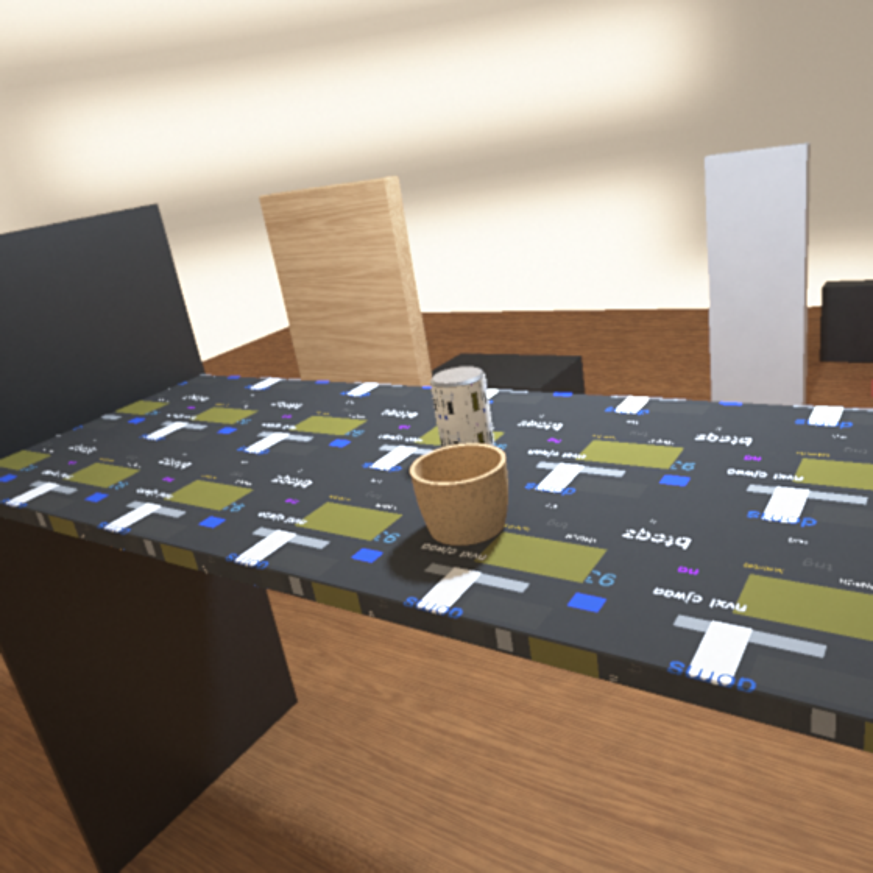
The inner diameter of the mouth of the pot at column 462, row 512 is 9.7cm.
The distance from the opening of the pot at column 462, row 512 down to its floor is 7.3cm.
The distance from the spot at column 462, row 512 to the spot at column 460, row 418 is 23.6cm.
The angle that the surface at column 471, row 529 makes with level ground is 78°.
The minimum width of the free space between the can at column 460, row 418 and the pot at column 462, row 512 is 13.2cm.
